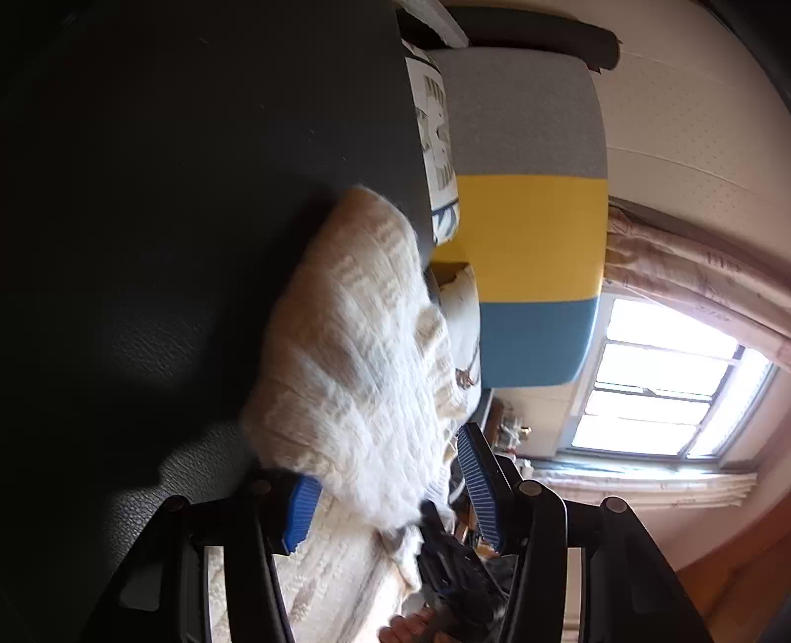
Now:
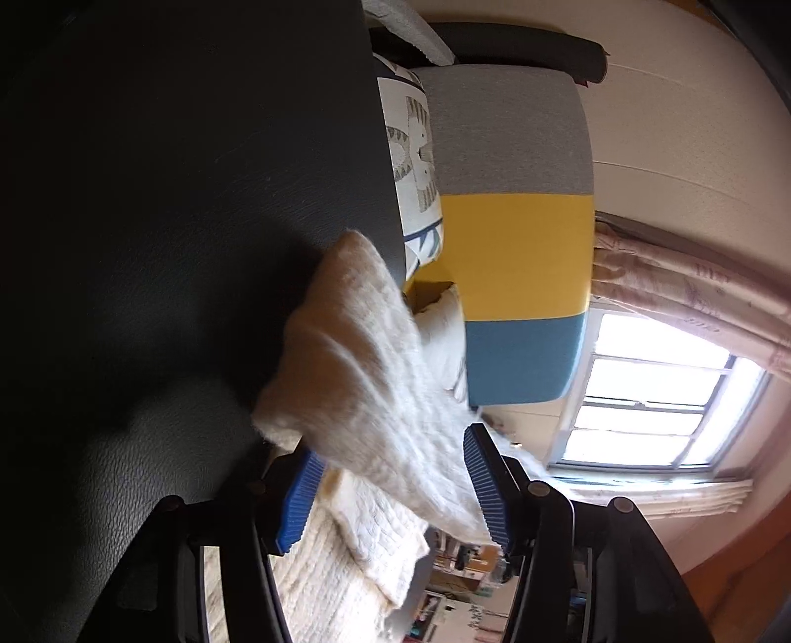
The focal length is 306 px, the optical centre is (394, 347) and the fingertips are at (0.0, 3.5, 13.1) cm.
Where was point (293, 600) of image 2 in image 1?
[324, 585]
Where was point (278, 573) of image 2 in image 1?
[310, 558]
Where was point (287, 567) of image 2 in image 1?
[320, 550]
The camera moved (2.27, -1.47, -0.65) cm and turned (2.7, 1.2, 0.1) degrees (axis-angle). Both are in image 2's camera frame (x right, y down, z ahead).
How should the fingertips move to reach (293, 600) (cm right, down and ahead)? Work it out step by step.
Match in image 1: (324, 585)
Lens distortion: too large to triangulate
Depth ≈ 16.2 cm
Right of the camera ≈ -7.6 cm
Down from the camera ≈ 19.2 cm
Offset = (right, down, depth) - fingertips = (-7.6, 19.2, 16.2) - (0.0, 3.5, 13.1) = (-7.6, 15.7, 3.1) cm
If I closed now, would that point be between the fingertips? no
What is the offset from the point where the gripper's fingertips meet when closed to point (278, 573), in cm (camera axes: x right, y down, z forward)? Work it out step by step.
Match in image 1: (310, 558)
Lens distortion: too large to triangulate
Depth ≈ 15.3 cm
Right of the camera ≈ -7.8 cm
Down from the camera ≈ 15.2 cm
Offset = (right, down, depth) - fingertips = (-7.8, 15.2, 15.3) - (0.0, 3.5, 13.1) = (-7.8, 11.7, 2.2) cm
If I closed now, would that point be between the fingertips? no
